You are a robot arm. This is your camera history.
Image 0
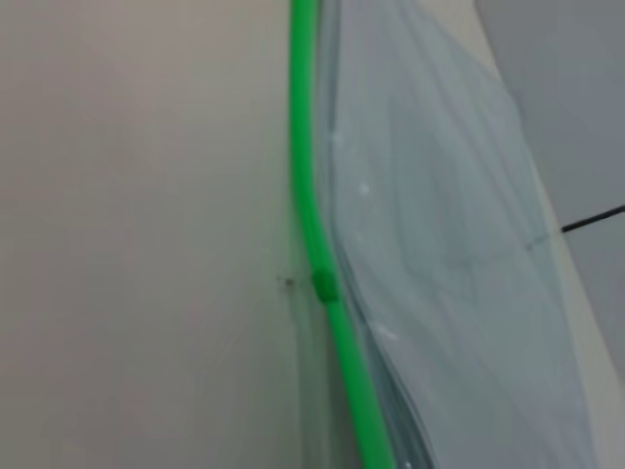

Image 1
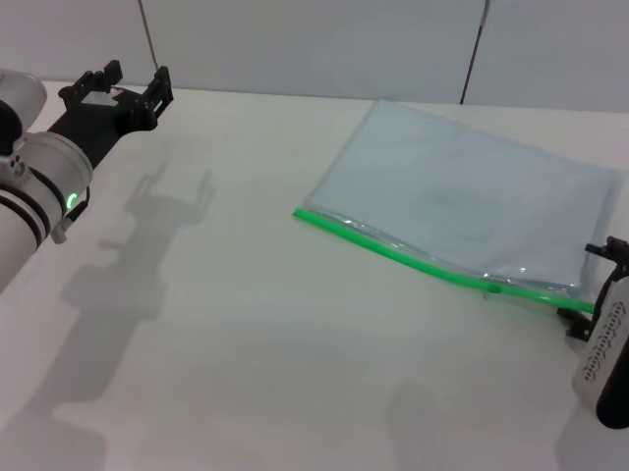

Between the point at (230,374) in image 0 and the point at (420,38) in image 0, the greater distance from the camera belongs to the point at (420,38) in image 0.
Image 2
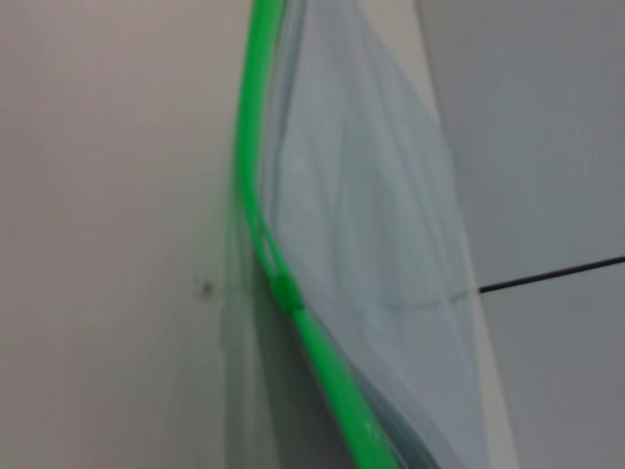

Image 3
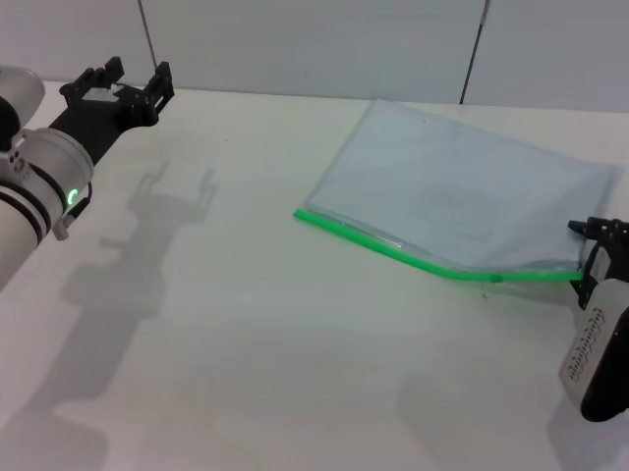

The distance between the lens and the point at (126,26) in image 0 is 7.2 inches.
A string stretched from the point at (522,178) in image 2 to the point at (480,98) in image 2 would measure 2.8 inches.
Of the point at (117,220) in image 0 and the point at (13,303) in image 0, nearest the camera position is the point at (13,303) in image 0.
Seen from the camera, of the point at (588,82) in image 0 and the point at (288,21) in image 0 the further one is the point at (588,82) in image 0.
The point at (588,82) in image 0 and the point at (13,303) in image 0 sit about 16.1 inches from each other.
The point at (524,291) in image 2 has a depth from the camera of 16.2 inches.
